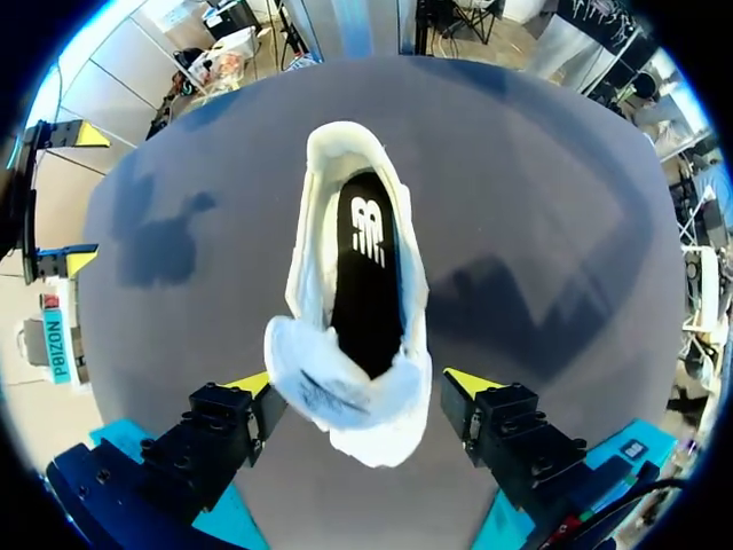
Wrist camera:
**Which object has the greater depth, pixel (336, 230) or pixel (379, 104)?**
Of the pair pixel (336, 230) and pixel (379, 104), the one farther out is pixel (379, 104).

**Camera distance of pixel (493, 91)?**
The scene depth at pixel (493, 91) is 22.9 centimetres.

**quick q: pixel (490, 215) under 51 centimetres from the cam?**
Yep.

